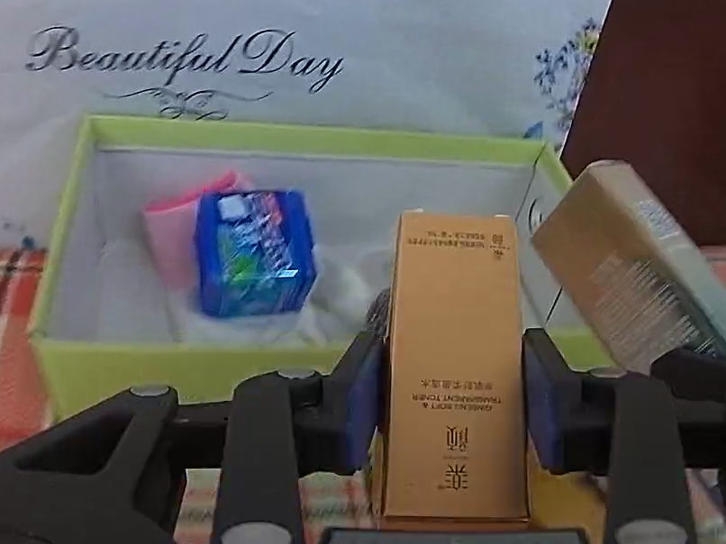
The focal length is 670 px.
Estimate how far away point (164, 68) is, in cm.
33.0
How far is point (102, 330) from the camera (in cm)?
32.0
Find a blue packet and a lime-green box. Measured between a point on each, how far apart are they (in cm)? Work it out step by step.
Blue packet: at (253, 237), depth ~ 33.0 cm
Lime-green box: at (103, 321), depth ~ 32.5 cm
Offset across the image ~ 10.2 cm
Depth offset = 33.0 - 32.5 = 0.5 cm
Total distance = sqrt(offset across the image**2 + depth offset**2) = sqrt(10.2**2 + 0.5**2) = 10.2 cm
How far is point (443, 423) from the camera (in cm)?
12.6
